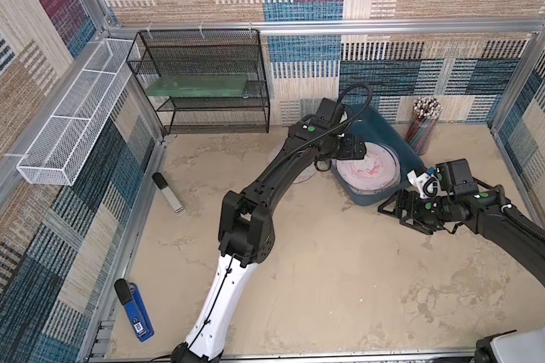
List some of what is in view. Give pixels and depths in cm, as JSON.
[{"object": "black wire shelf rack", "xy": [188, 76], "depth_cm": 110.2}, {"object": "cup of colored pencils", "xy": [427, 109], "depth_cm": 102.4}, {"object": "green board on shelf", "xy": [168, 86], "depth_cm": 99.7}, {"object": "blue handheld device", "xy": [128, 292], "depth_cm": 83.7}]
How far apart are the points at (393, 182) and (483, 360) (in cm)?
50.4
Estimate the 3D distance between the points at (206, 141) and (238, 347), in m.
0.668
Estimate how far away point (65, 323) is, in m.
0.800
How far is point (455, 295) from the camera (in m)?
0.870
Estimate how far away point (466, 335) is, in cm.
81.0
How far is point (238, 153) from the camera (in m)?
1.167
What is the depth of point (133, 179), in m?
1.101
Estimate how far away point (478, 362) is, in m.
0.683
